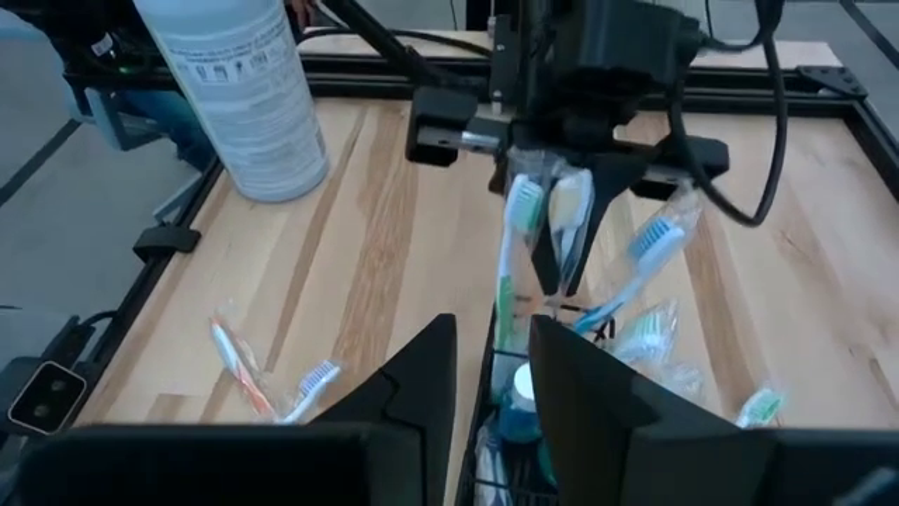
Should someone behind the camera, looking the same way, grab the white labelled bottle seen at <226, 44> with their right or left hand if they want to reach across their body? right
Which of the gripper's sides, right or left, faces away from the white labelled bottle seen at <226, 44> from the wrist camera's view? right
